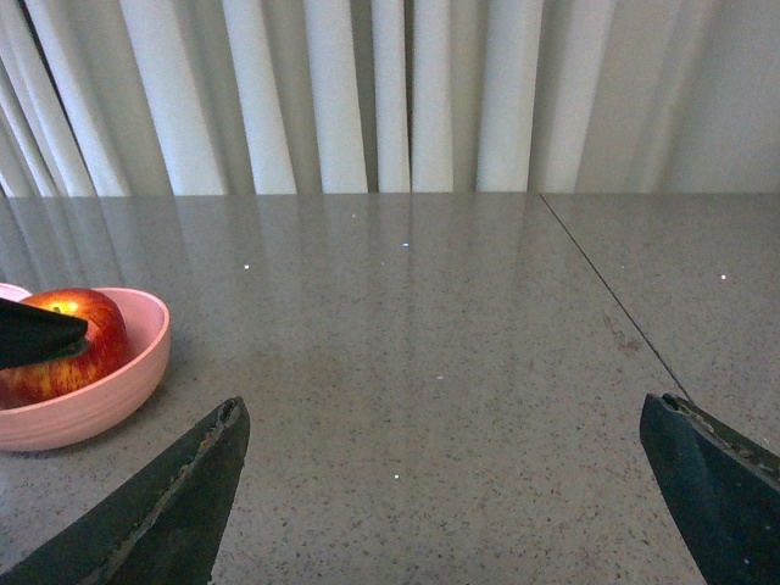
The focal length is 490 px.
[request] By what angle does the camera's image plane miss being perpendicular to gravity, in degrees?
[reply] 60
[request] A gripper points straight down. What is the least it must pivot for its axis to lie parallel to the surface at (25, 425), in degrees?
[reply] 15
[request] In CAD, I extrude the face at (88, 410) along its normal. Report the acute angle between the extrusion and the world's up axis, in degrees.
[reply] 75
